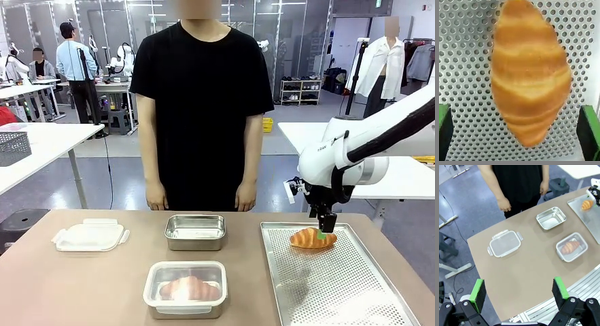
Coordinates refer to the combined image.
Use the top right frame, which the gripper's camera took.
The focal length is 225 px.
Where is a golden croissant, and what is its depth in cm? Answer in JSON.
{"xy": [529, 70], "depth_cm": 16.3}
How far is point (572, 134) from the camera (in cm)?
25.0
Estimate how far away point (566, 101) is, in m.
0.232
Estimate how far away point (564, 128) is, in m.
0.245
